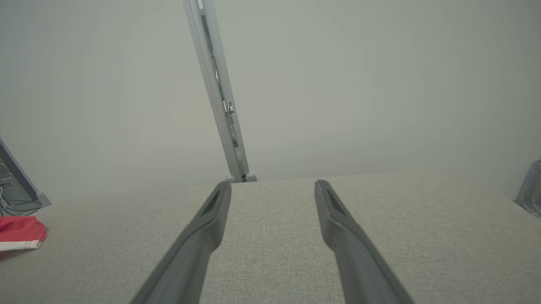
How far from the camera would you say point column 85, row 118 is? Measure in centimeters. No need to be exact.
73 cm
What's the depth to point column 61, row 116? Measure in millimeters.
733 mm
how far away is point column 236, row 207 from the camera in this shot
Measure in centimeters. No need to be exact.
38 cm
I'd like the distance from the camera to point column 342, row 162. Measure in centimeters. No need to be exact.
71 cm
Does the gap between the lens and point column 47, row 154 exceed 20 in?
yes
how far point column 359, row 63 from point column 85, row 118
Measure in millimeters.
925 mm
